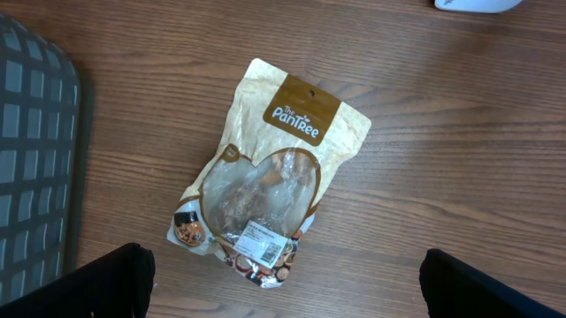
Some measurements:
distance from camera to the surface at (397, 246)? 13 inches
what is distance of the surface at (549, 302) to the camera 13 inches
Estimate the distance between the camera and the surface at (73, 132). 12 inches
What's the distance to the surface at (401, 268) from the camera position? 13 inches
Next, the distance between the surface at (401, 268) and the surface at (549, 302). 7 inches
For this image, determine the depth of the surface at (332, 106). 13 inches
How far away does the surface at (281, 187) sit from the point where this was shot? 12 inches
I'd like the distance from the camera to the surface at (543, 187). 13 inches
